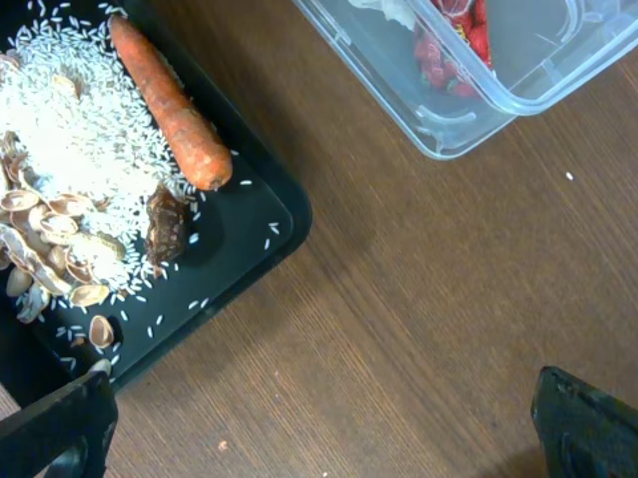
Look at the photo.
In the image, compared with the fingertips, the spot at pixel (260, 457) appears lower.
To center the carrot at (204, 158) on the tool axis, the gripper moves 7.1 centimeters left and 0.5 centimeters up.
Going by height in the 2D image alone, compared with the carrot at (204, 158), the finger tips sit lower.
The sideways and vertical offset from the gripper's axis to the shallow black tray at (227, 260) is 6.3 centimeters left and 6.1 centimeters down.
